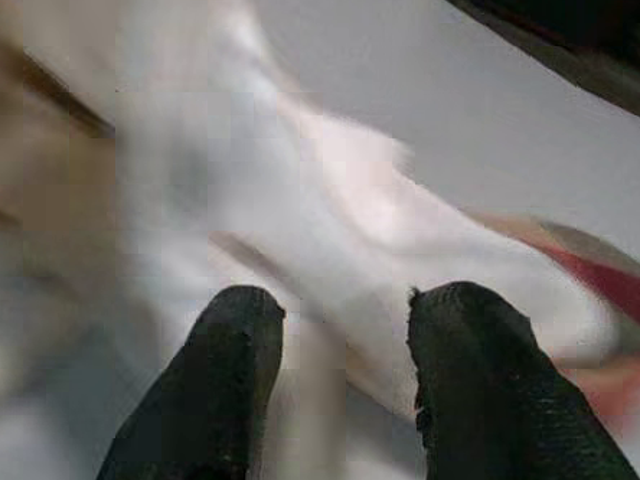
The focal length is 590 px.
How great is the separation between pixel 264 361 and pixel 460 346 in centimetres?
2.8

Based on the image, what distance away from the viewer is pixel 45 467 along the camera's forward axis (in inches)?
4.36

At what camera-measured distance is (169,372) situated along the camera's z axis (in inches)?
2.93

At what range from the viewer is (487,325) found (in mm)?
83

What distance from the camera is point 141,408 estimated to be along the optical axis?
7.0 cm

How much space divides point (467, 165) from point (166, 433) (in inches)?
10.80

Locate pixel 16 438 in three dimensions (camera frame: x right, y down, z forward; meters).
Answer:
(-0.061, 0.040, 0.112)

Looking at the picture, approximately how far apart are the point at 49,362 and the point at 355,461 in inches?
2.88

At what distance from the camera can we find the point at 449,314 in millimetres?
89

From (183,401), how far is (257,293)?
0.100 ft

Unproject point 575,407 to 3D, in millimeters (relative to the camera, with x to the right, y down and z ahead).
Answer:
(29, 19, 67)

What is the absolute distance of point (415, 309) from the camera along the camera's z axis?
100 millimetres

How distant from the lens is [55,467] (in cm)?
11.1

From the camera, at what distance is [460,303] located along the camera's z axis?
0.298 feet

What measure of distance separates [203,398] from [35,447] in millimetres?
67

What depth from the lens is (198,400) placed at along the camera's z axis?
0.07 meters

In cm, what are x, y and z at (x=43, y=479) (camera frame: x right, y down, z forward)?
(-5.4, 4.7, 10.9)
